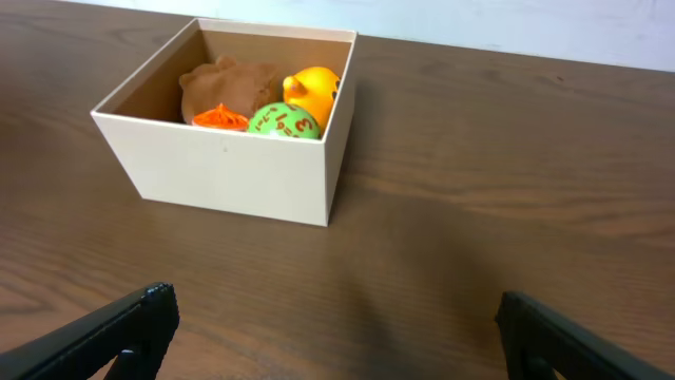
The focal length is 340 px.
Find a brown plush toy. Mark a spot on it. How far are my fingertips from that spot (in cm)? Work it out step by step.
Where the fingertips would meet: at (333, 314), depth ≈ 9.5 cm
Brown plush toy: at (226, 82), depth ≈ 33.8 cm
Ahead = object depth - fingertip depth = 33.8 - 9.5 = 24.3 cm
Right of the fingertips ≈ -10.7 cm
Down from the fingertips ≈ -13.9 cm
Straight-line distance = √(ahead² + right² + down²) = √(24.3² + (-10.7)² + (-13.9)²) = 30.0 cm
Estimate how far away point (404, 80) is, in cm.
48.8
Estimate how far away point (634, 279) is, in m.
0.281
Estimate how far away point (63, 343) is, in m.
0.063
